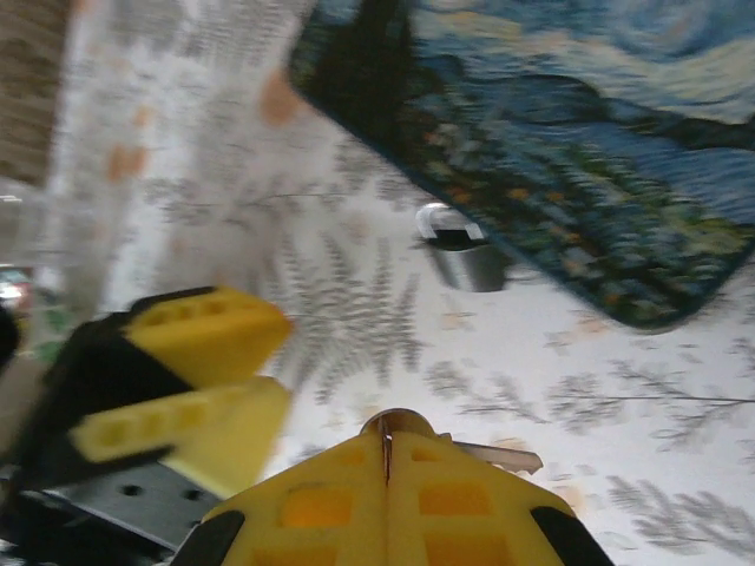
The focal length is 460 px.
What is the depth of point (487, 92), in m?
0.14
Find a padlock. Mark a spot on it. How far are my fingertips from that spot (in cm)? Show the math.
Where the fingertips would meet: at (386, 458), depth ≈ 9.3 cm
Padlock: at (470, 264), depth ≈ 19.1 cm
Ahead = object depth − fingertip depth = 19.1 − 9.3 = 9.8 cm
Right of the fingertips ≈ 3.6 cm
Down from the fingertips ≈ -4.3 cm
Total distance = √(ahead² + right² + down²) = √(9.8² + 3.6² + (-4.3)²) = 11.3 cm
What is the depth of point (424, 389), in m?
0.23
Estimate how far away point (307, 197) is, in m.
0.28
